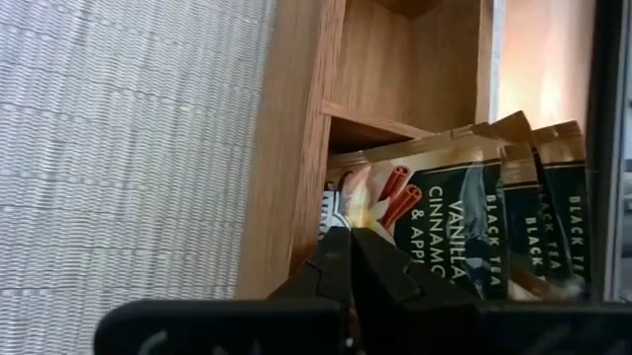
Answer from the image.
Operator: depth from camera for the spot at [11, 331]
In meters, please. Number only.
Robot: 0.092
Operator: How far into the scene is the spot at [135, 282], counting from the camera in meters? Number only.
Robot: 0.106
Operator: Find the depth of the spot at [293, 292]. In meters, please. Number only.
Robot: 0.061
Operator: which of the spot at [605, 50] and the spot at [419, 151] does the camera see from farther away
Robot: spot at [605, 50]
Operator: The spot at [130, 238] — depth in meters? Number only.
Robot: 0.107
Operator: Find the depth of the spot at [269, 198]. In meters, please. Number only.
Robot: 0.107
